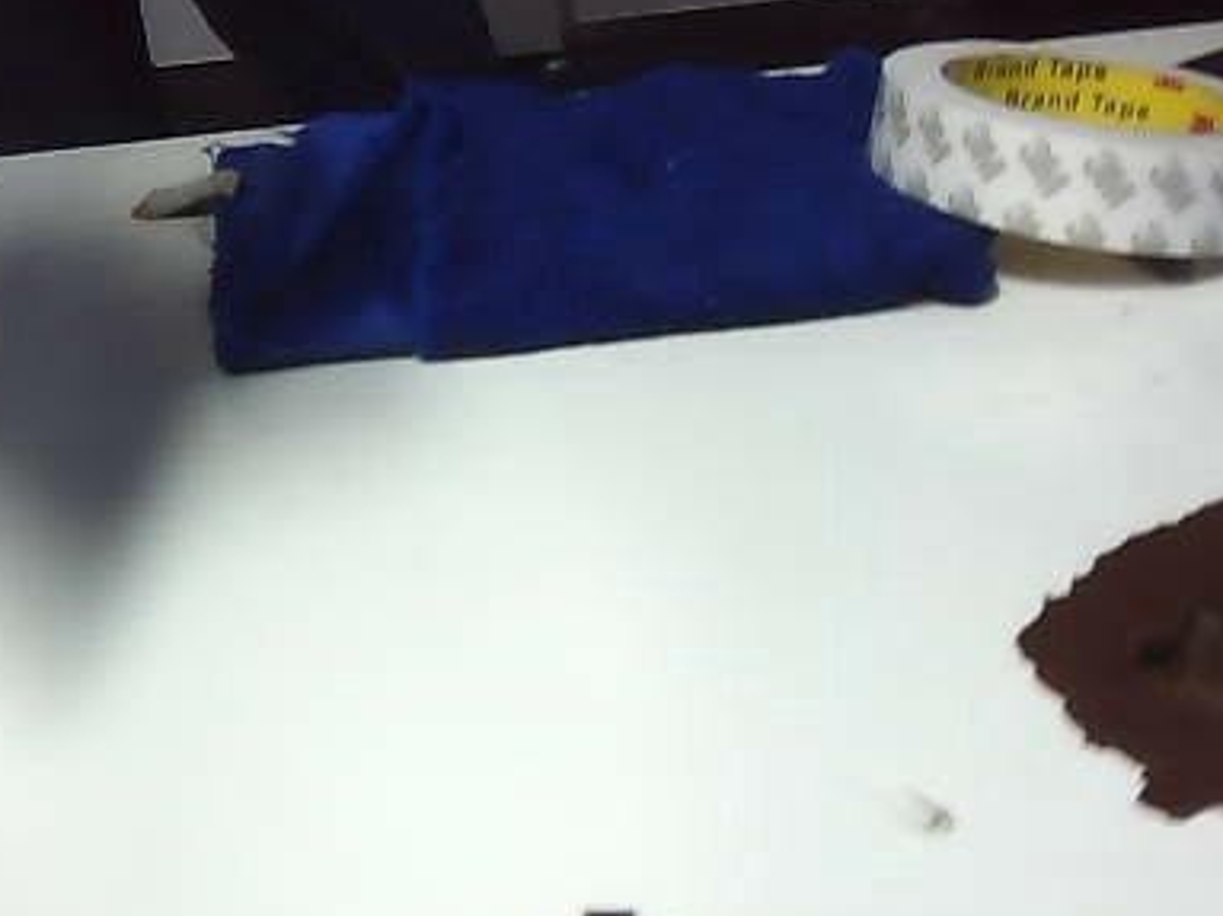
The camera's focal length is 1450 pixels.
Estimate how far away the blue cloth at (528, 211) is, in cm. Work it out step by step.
Actual span ≈ 20.5 cm
Edge pixels: (219, 237), (884, 182)
Apparent span = sqrt((884 - 219)^2 + (237 - 182)^2) = 667 px
Distance = focal length * actual span / apparent span = 1450 * 20.5 / 667 = 44.6 cm
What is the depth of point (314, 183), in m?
0.489
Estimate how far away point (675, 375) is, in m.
0.358
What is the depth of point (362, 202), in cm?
44.5
